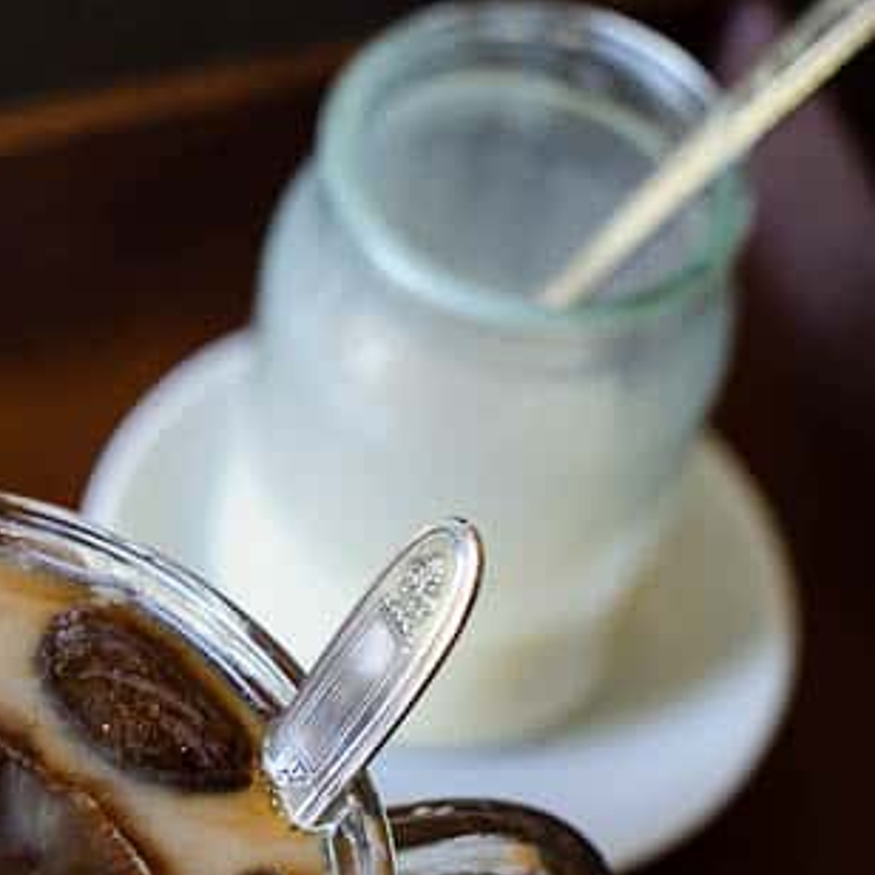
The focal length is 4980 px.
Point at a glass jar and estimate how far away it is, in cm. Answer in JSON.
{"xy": [481, 345], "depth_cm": 57.2}
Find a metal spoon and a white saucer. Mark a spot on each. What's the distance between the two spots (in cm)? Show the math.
Metal spoon: at (373, 671), depth ≈ 45.2 cm
White saucer: at (654, 671), depth ≈ 61.4 cm
Offset across the image ≈ 4.7 cm
Depth offset = 61.4 - 45.2 = 16.2 cm
Total distance = sqrt(offset across the image^2 + depth offset^2) = sqrt(4.7^2 + 16.2^2) = 16.9 cm
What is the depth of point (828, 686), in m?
0.619
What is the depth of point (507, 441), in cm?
57.7
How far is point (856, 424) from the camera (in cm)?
64.3
